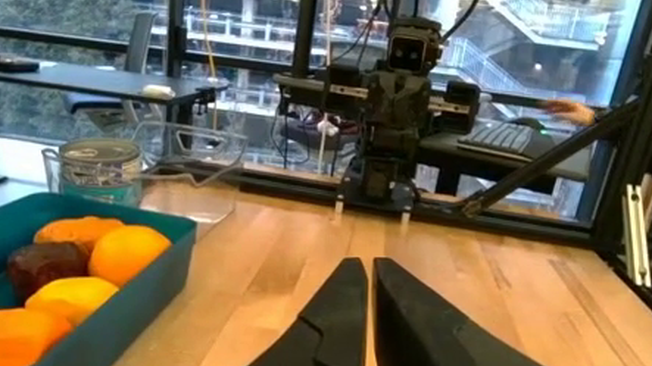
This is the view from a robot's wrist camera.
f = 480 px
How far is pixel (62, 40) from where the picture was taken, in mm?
3375 mm

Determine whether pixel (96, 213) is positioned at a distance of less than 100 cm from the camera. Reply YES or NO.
YES

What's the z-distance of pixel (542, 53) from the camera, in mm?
2522 mm

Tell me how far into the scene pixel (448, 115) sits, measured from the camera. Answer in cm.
61.4 cm

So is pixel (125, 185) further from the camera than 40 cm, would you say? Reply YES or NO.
YES

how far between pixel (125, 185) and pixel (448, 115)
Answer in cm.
40.2 cm

